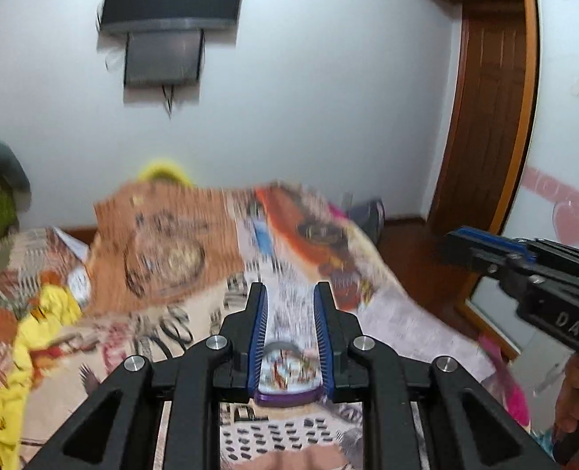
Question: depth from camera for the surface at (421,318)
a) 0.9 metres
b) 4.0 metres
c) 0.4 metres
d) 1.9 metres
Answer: c) 0.4 metres

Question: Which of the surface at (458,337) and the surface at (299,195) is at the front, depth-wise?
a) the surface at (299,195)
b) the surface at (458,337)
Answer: b) the surface at (458,337)

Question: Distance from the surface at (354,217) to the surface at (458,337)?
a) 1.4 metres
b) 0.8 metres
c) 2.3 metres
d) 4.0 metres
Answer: a) 1.4 metres

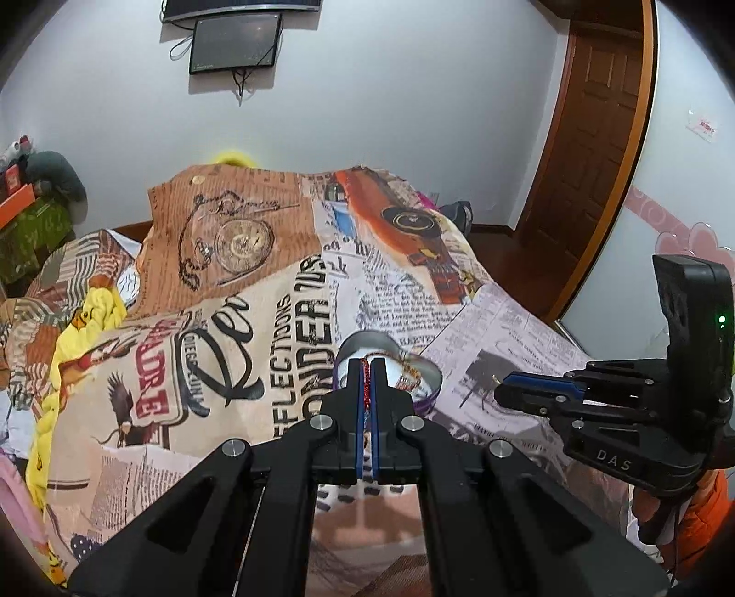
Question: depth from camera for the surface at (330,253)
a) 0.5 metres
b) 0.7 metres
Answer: a) 0.5 metres

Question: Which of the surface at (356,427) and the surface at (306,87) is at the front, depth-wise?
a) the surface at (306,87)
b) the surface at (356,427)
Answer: b) the surface at (356,427)

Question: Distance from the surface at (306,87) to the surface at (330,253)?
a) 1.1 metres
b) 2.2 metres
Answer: a) 1.1 metres

